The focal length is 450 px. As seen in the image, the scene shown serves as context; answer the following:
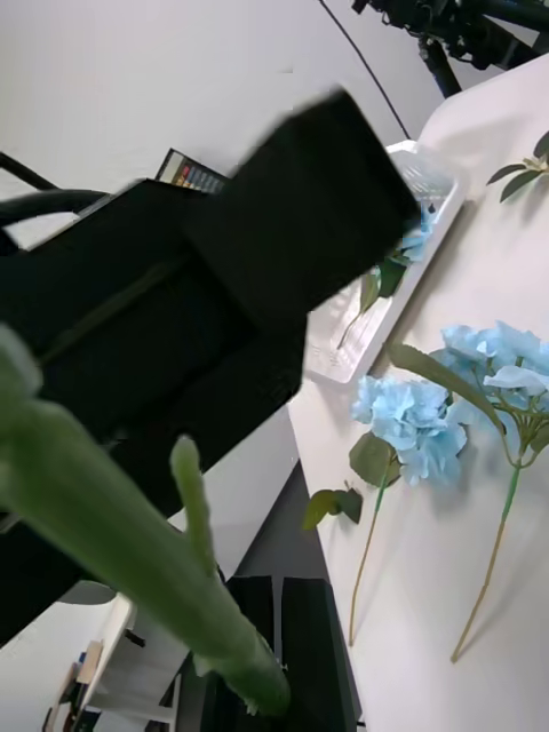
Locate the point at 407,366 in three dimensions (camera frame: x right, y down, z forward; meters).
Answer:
(0.117, -0.001, 0.380)

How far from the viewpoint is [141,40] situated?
1982mm

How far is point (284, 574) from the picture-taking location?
8.303 ft

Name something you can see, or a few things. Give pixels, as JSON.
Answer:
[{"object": "green stem", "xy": [137, 559]}]

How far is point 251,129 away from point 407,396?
2.090 meters

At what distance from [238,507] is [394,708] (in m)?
2.695

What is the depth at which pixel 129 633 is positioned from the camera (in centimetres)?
259.8

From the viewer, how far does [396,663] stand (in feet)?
1.394

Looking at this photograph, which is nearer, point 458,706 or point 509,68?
point 458,706

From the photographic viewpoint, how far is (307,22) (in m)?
2.009

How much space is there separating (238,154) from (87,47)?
0.789 meters

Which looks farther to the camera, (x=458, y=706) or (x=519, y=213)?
(x=519, y=213)

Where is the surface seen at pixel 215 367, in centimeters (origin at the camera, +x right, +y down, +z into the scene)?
(-1.3, 0.0, 10.8)

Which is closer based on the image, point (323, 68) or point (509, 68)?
point (509, 68)

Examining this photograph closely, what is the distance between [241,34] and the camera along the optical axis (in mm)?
2006

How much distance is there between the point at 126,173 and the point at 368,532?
2162 millimetres

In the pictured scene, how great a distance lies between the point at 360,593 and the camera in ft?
1.715

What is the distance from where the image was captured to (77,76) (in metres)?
2.012
